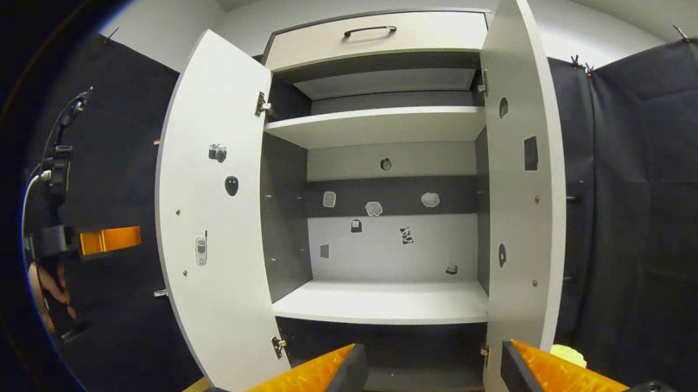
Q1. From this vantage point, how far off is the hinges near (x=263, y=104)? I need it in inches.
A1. Maybe 22.2 inches.

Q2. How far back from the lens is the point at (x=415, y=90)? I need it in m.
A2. Maybe 0.752 meters.

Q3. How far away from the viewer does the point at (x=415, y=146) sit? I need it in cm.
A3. About 75.2 centimeters.

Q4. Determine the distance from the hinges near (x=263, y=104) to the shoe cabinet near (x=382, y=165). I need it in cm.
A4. 38.5 centimeters or so.

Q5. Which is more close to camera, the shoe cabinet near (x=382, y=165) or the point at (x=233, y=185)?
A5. It's the point at (x=233, y=185).

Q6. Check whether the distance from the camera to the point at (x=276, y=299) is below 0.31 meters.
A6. no

